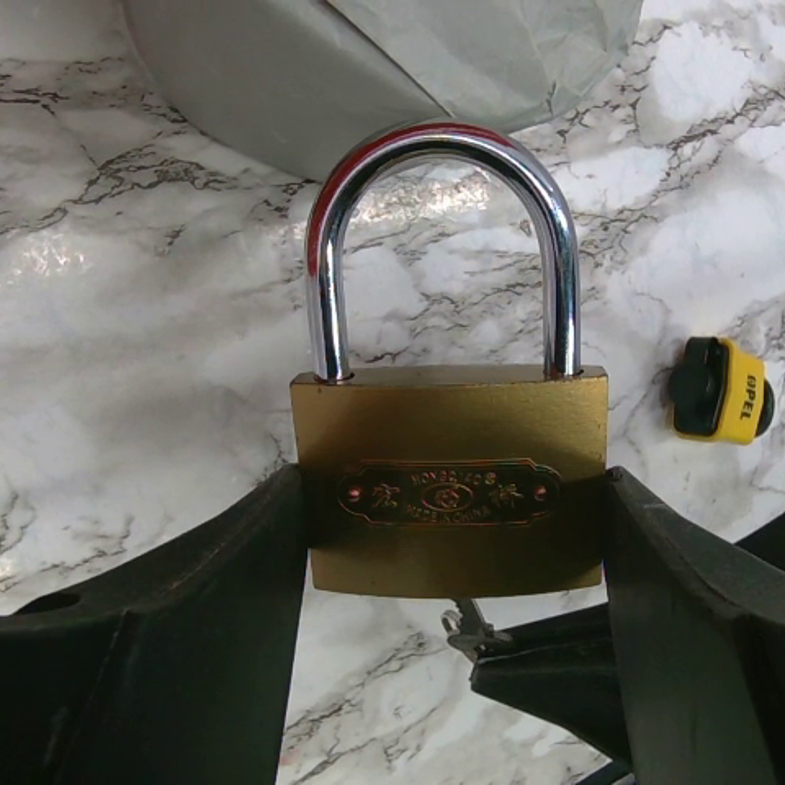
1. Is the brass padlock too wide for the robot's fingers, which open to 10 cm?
No.
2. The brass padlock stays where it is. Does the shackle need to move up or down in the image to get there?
Down.
